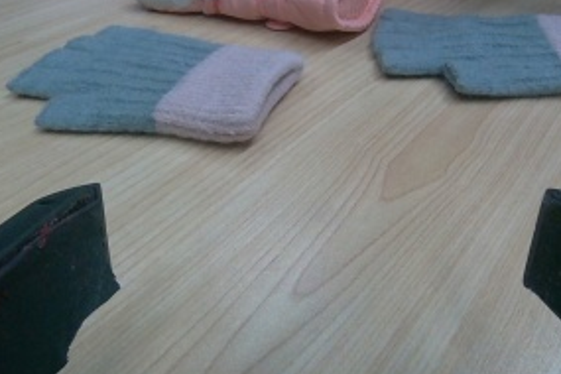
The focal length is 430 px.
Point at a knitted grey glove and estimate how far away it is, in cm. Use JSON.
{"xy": [130, 79], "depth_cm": 23.7}
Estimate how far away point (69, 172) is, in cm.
19.5
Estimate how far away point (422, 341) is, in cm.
13.1
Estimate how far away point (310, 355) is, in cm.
12.9
